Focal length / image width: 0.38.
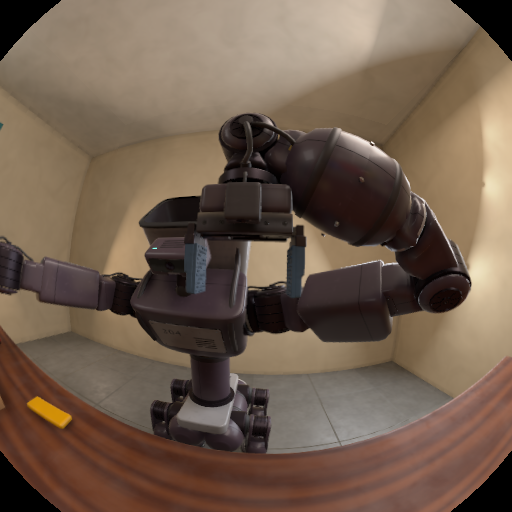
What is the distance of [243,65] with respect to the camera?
1.177 meters

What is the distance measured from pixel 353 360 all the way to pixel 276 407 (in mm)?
1145

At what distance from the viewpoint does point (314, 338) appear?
1.901 m

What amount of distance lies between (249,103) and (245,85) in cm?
27.4

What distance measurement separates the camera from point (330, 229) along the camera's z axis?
0.640 ft

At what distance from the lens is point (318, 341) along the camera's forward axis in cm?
189.6

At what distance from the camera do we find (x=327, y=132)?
15.8cm

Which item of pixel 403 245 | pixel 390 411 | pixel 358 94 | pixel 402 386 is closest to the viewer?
pixel 403 245

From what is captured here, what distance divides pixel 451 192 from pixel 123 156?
13.507ft

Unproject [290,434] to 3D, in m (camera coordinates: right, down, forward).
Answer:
(0.237, 1.228, 0.916)

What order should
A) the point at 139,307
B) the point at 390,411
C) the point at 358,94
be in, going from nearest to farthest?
the point at 139,307 < the point at 390,411 < the point at 358,94

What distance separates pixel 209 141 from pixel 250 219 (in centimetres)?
254.9

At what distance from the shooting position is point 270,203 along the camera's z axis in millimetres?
184

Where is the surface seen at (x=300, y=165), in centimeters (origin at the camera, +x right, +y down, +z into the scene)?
(4.3, -8.7, 16.9)

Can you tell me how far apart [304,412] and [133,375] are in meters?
1.678

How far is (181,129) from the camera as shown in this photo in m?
2.098

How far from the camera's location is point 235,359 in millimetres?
1900

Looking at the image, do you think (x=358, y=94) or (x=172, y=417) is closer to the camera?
(x=172, y=417)

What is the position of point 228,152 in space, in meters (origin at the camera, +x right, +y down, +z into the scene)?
(-0.031, -0.117, 0.196)

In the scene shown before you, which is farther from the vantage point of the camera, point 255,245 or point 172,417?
point 255,245

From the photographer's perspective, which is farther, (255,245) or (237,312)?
(255,245)

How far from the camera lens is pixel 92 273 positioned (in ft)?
1.186

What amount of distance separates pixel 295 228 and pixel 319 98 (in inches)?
88.61
